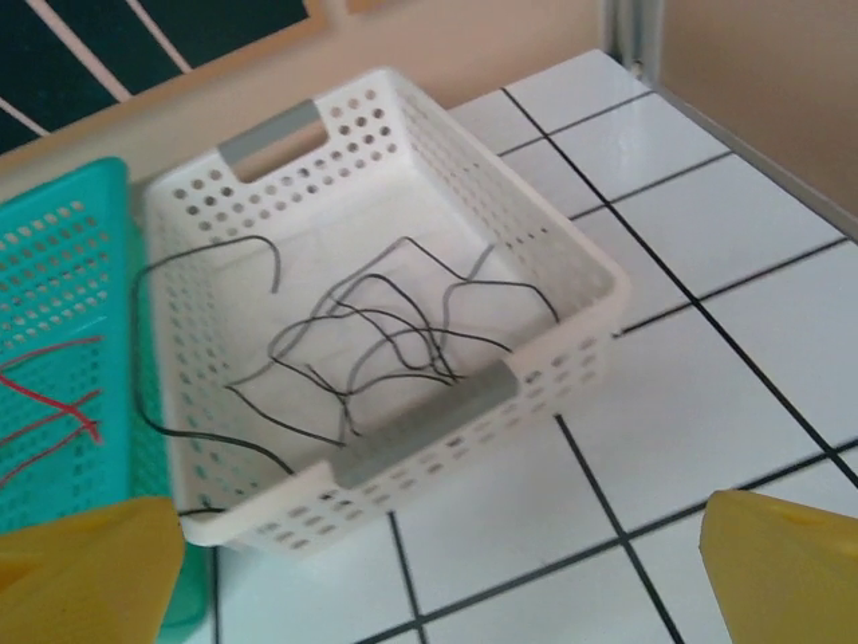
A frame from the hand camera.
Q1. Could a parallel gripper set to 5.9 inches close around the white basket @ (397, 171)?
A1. No.

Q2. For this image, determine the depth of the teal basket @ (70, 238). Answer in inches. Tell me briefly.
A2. Depth: 16 inches.

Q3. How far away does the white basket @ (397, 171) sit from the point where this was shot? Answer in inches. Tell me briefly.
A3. 17 inches from the camera.

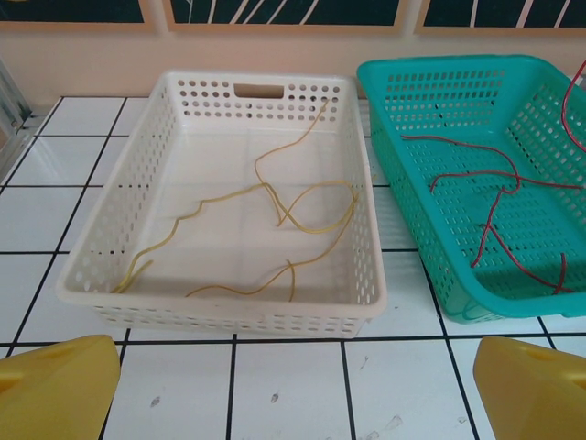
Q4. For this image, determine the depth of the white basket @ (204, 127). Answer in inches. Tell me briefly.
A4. Depth: 21 inches.

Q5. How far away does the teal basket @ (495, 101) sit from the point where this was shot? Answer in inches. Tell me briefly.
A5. 20 inches from the camera.

